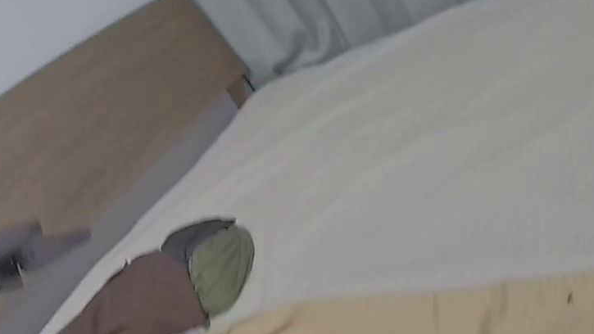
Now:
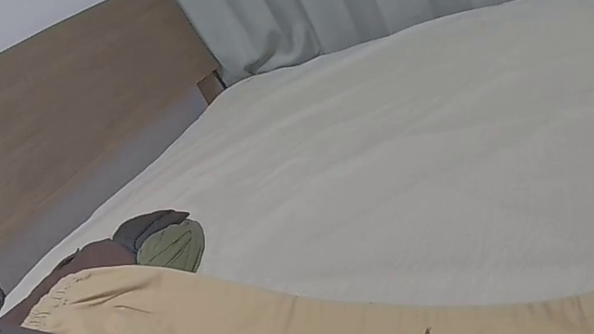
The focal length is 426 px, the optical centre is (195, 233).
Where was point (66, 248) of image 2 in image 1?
[114, 261]
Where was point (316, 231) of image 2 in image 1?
[366, 228]
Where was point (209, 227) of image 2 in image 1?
[257, 233]
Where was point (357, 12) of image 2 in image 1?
[380, 5]
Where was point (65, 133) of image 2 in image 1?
[102, 147]
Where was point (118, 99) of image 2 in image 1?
[151, 110]
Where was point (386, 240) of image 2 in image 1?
[437, 233]
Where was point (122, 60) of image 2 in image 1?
[151, 71]
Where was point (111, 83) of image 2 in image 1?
[142, 95]
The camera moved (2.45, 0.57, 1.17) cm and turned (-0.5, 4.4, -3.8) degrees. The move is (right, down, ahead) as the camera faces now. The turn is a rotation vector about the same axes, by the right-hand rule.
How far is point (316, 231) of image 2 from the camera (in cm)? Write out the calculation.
Same point in image 1: (366, 228)
Lens distortion: too large to triangulate
Depth ≈ 50.9 cm
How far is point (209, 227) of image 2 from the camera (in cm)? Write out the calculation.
Same point in image 1: (257, 233)
Lens distortion: small
Corrected for the turn = (257, 233) rotated by (0.5, -4.4, 3.8) degrees = (224, 232)
Parallax in x = 224 − 209 = 15 px
Pixels from centre = 224 − 195 = 29 px
Depth = (focal length × move right − pixels from centre × move ahead) ÷ parallax = (426 × 2.45 − 29 × 1.17) ÷ 15 = (1043.7 − 33.93) ÷ 15 = 1009.77 ÷ 15 = 67.3 cm
